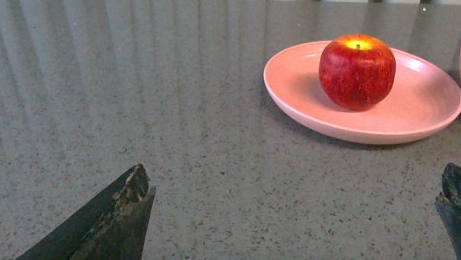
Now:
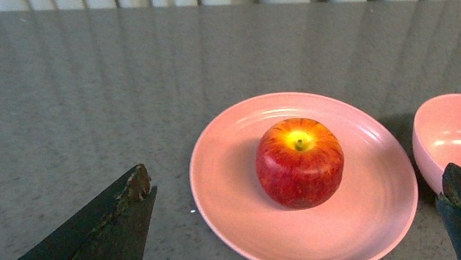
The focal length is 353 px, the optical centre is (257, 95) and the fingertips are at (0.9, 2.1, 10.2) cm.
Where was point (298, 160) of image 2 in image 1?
[357, 52]
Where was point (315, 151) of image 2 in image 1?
[371, 49]
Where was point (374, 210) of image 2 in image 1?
[422, 118]
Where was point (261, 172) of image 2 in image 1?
[324, 68]
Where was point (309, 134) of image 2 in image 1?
[365, 41]
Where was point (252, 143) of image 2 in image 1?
[313, 74]
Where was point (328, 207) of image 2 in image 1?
[381, 112]
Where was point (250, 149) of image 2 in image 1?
[313, 78]
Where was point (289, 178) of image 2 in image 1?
[348, 66]
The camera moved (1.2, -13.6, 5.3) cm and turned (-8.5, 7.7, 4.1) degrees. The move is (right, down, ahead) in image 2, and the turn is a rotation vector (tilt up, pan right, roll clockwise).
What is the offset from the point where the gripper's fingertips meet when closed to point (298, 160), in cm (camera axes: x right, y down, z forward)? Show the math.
Match in image 1: (357, 52)
Lens distortion: small
Without the rotation = (357, 52) rotated by (8.5, -7.7, -4.1) degrees = (304, -6)
Shift in y = -6 - 160 = -166 px
Pixels from centre = -6 - 95 = -101 px
Depth = (focal length · move down - pixels from centre · move ahead) / shift = (353 · (-13.6) - (-101) · 5.3) / (-166) = (-4800.8 - (-535.3)) / (-166) = -4265.5 / (-166) = 25.7 cm
Right of the camera = (x - centre x) · depth / focal length = (298 - 257) · 25.7 / 353 = 3.0 cm
Down from the camera = (y - centre y) · depth / focal length = (160 - 95) · 25.7 / 353 = 4.7 cm
Offset = (right, down, depth) - fingertips = (3.0, 4.7, 25.7) - (0.9, 2.1, 10.2) = (2.1, 2.6, 15.5) cm
If I closed now, would that point be between the fingertips? no
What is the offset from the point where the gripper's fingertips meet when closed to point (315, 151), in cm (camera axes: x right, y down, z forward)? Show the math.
Match in image 1: (371, 49)
Lens distortion: small
Without the rotation = (371, 49) rotated by (8.5, -7.7, -4.1) degrees = (318, -10)
Shift in y = -10 - 151 = -161 px
Pixels from centre = -10 - 95 = -105 px
Depth = (focal length · move down - pixels from centre · move ahead) / shift = (353 · (-13.6) - (-105) · 5.3) / (-161) = (-4800.8 - (-556.5)) / (-161) = -4244.3 / (-161) = 26.4 cm
Right of the camera = (x - centre x) · depth / focal length = (315 - 257) · 26.4 / 353 = 4.3 cm
Down from the camera = (y - centre y) · depth / focal length = (151 - 95) · 26.4 / 353 = 4.2 cm
Offset = (right, down, depth) - fingertips = (4.3, 4.2, 26.4) - (0.9, 2.1, 10.2) = (3.4, 2.1, 16.2) cm
If I closed now, would that point be between the fingertips? no
